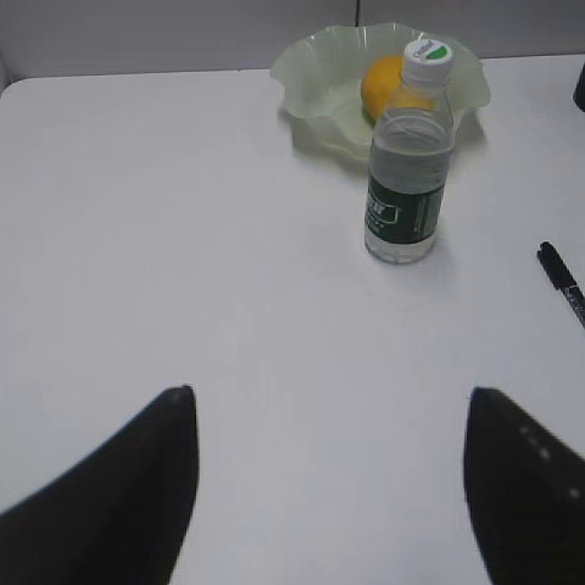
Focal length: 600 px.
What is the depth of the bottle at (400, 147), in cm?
40.5
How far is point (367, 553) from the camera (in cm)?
33.2
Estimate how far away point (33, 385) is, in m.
0.405
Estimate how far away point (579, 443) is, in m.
0.377
